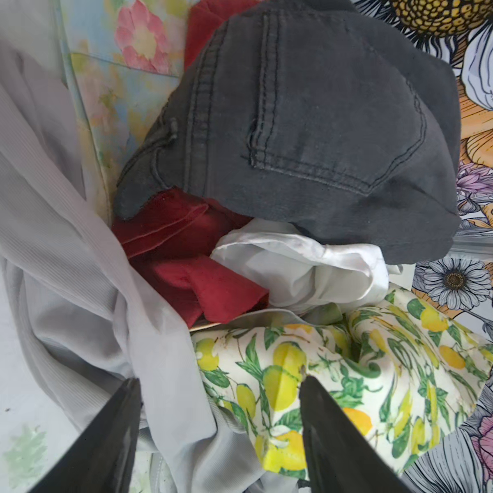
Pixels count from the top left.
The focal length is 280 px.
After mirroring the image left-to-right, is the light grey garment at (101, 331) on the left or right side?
right
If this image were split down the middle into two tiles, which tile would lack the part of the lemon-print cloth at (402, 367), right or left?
left
